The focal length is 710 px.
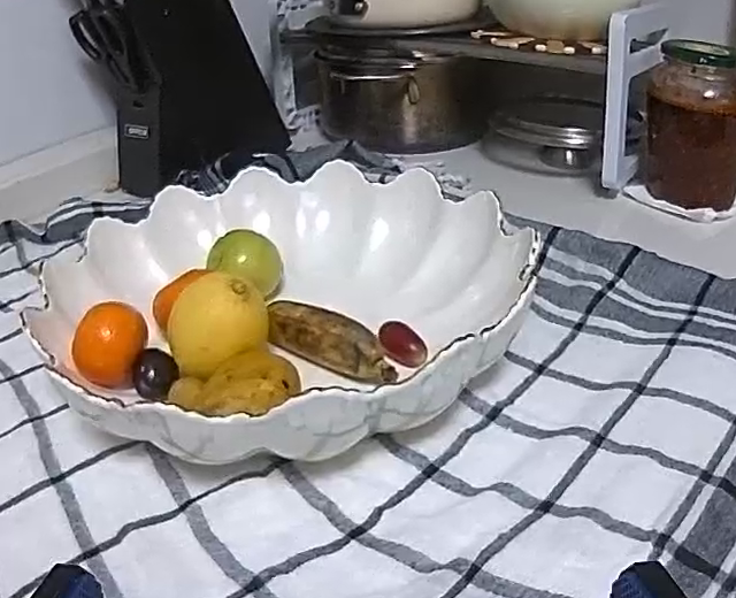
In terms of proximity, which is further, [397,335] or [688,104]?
[688,104]

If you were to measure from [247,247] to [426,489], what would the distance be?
0.651ft

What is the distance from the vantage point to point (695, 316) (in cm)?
43.3

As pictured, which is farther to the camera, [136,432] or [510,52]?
[510,52]

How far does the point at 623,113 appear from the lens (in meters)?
0.57

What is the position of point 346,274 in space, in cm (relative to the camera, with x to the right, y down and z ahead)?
(-1.4, -1.7, 48.4)

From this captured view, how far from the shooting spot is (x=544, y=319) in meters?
0.44

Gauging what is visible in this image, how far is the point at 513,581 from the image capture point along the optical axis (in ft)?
0.88

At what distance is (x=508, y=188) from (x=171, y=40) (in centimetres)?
34.0

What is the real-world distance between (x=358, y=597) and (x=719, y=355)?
0.861ft

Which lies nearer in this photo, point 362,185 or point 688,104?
point 362,185

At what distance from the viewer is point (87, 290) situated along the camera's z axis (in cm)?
41.5

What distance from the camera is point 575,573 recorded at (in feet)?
0.87

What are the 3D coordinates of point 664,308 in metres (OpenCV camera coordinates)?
(0.196, 0.003, 0.443)

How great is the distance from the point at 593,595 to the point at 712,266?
340 mm

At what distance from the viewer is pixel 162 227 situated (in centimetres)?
47.6

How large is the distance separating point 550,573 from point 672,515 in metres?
0.07

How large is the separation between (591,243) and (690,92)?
20.1cm

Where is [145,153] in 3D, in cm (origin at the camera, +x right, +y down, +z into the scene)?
(-21.3, -14.4, 65.4)

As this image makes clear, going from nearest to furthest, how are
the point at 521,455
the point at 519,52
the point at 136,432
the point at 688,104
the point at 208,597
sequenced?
the point at 208,597 → the point at 136,432 → the point at 521,455 → the point at 688,104 → the point at 519,52

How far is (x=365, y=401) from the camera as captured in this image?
279 mm

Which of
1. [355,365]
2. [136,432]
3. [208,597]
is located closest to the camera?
[208,597]

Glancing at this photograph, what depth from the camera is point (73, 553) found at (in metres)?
0.29
